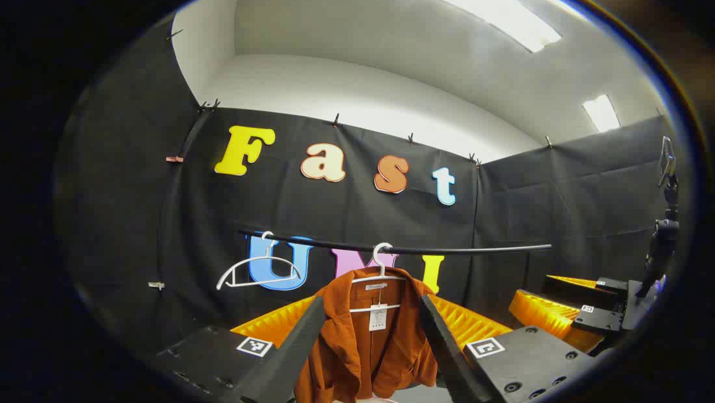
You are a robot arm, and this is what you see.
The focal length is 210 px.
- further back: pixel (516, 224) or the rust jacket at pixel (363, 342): pixel (516, 224)
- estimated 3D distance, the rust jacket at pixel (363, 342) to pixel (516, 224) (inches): 37.3
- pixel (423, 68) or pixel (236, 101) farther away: pixel (423, 68)
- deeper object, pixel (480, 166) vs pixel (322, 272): pixel (480, 166)
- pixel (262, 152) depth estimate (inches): 39.2
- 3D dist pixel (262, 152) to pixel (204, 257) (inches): 26.7
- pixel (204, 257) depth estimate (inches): 30.5
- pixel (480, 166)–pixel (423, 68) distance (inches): 63.1
